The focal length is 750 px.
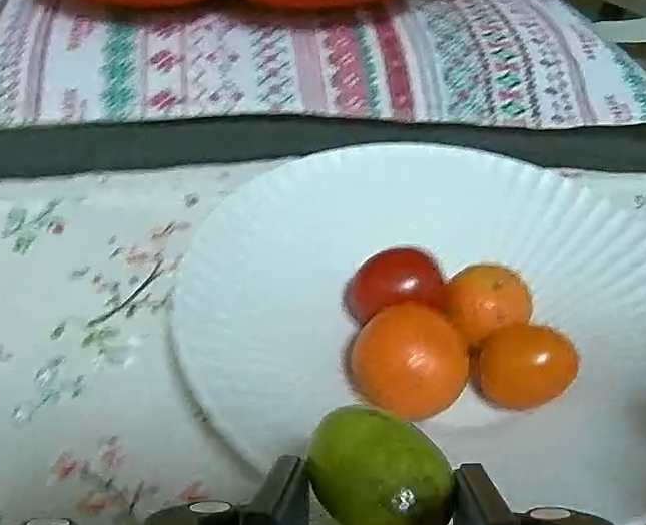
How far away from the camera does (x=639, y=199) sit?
0.416m

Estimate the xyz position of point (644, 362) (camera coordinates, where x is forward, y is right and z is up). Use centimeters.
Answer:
(27.4, 12.7, -3.9)

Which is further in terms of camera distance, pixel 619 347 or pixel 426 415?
pixel 619 347

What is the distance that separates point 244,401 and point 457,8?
31.6 cm

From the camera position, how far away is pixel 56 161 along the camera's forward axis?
35.9 centimetres

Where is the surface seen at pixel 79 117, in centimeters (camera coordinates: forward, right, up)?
(35.6, -12.2, 7.3)

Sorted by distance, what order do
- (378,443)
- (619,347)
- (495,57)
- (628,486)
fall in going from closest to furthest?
(378,443)
(628,486)
(619,347)
(495,57)

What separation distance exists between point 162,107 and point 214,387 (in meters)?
0.184

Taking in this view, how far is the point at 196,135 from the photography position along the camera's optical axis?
373mm

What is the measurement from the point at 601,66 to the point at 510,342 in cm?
25.2

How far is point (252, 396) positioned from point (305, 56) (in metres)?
0.217

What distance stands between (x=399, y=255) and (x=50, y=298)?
0.482ft

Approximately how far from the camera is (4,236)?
321 mm

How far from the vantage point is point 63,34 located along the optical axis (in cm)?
38.4

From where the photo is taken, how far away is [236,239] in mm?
296

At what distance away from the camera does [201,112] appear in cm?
36.7

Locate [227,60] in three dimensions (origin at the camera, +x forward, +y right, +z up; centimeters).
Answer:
(38.8, -5.2, 10.8)

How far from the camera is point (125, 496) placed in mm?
238

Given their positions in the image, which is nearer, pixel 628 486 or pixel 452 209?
pixel 628 486

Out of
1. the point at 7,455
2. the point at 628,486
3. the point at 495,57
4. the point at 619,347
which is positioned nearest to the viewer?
the point at 628,486

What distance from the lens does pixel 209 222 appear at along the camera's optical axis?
0.293 meters

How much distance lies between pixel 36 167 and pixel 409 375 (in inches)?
8.73

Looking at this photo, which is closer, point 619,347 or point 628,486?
point 628,486
